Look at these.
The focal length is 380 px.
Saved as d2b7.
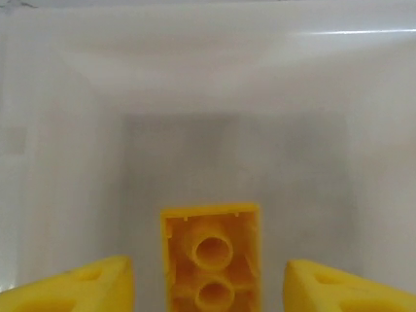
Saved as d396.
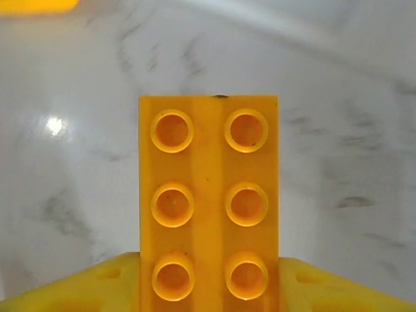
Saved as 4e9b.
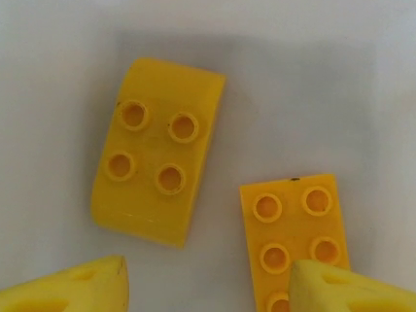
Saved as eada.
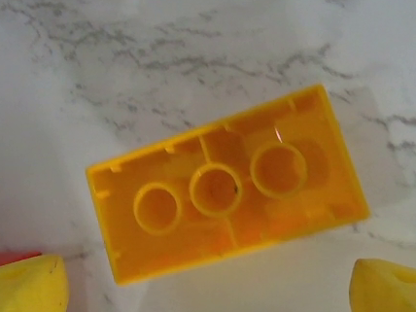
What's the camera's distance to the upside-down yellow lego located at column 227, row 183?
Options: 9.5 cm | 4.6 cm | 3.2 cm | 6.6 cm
9.5 cm
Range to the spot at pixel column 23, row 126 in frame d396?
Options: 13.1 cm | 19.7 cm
19.7 cm
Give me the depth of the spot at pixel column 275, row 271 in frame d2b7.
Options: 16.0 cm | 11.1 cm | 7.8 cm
16.0 cm
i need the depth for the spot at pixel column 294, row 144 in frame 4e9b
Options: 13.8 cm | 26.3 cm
13.8 cm
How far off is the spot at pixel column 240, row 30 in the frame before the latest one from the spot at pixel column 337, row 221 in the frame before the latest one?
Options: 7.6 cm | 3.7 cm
7.6 cm
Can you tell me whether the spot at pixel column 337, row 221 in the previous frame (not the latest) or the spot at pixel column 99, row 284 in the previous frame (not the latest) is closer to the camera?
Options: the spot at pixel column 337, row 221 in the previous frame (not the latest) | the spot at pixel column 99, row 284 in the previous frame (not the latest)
the spot at pixel column 99, row 284 in the previous frame (not the latest)
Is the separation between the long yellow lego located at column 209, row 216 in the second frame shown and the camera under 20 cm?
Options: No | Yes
Yes
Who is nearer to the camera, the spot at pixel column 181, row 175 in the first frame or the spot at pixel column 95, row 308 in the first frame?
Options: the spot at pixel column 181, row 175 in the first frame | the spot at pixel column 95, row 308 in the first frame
the spot at pixel column 95, row 308 in the first frame
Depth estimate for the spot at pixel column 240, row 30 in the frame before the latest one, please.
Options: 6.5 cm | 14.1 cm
14.1 cm
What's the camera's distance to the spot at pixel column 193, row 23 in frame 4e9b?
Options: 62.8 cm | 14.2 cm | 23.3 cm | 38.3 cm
14.2 cm
